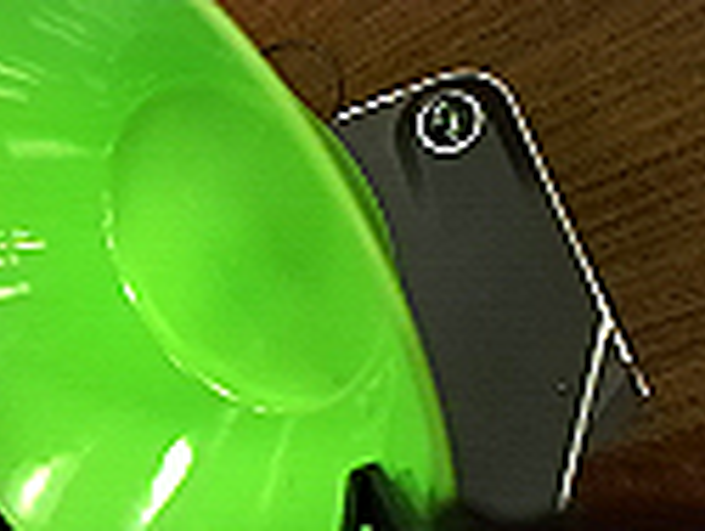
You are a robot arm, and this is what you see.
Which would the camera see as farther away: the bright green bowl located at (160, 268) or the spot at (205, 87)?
The bright green bowl located at (160, 268)

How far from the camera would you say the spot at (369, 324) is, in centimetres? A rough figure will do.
15 centimetres

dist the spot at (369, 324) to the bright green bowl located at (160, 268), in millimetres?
80 millimetres

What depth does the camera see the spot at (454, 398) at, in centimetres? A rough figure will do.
41 centimetres

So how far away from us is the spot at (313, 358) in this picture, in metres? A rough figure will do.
0.17 metres

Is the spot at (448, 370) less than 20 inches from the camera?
Yes

